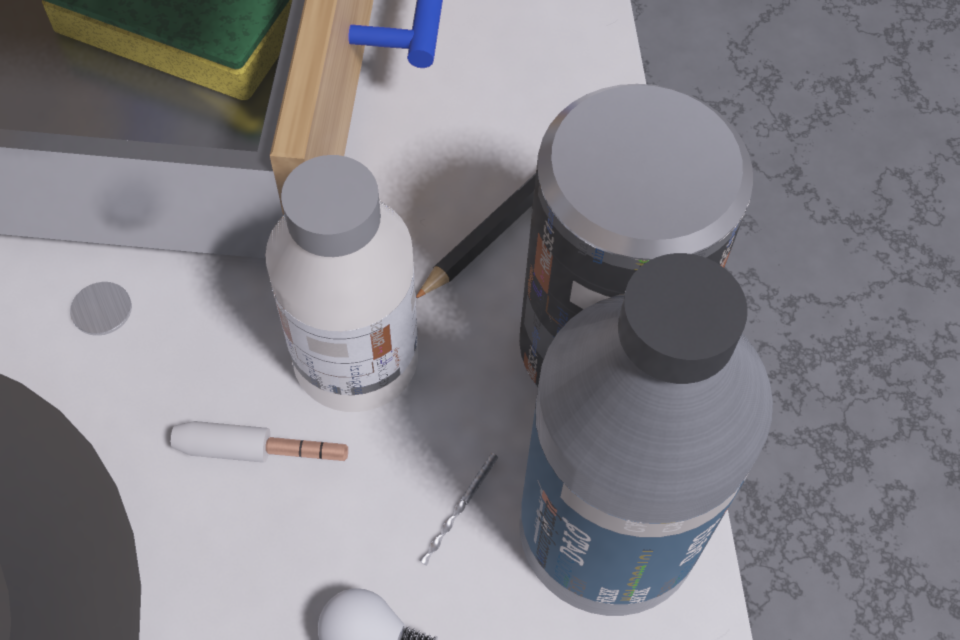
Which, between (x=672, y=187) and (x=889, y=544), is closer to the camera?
(x=672, y=187)

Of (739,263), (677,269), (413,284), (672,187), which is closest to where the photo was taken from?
(677,269)

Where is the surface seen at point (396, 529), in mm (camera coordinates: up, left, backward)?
(-76, 30, -426)

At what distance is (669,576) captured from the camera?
38.0 centimetres

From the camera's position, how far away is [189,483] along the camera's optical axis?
0.43m

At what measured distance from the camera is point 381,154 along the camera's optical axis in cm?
50.7

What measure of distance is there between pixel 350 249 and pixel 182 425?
0.11 m

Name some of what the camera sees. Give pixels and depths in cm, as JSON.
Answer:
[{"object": "can", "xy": [625, 200], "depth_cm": 34.9}]

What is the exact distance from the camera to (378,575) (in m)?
0.42

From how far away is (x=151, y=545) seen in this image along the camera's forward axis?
16.58 inches

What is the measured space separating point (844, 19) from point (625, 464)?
4.204ft

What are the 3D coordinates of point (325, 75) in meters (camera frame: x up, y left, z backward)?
(0.090, 0.057, -0.433)

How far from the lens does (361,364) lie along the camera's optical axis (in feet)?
1.36

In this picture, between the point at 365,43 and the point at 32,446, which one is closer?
the point at 32,446

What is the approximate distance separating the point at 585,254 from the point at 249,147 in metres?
0.20

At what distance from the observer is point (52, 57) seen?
0.52 metres

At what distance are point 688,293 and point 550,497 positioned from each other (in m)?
0.09

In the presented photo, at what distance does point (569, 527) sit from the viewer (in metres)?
0.35
